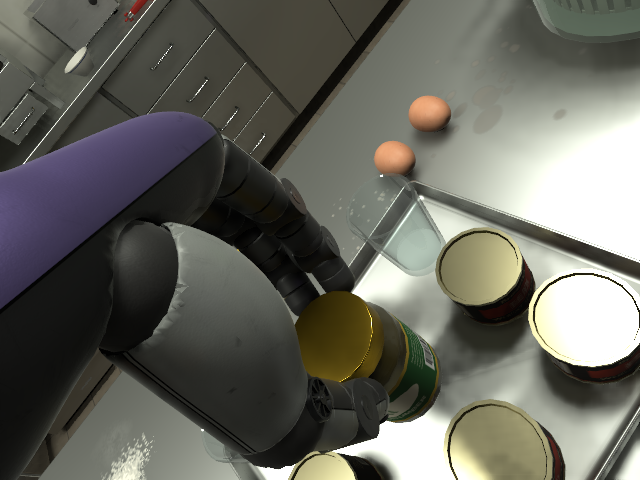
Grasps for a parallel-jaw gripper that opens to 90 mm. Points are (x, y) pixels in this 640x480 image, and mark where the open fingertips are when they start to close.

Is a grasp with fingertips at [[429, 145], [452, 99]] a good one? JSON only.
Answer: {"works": true}

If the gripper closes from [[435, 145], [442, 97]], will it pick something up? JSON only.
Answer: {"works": true}

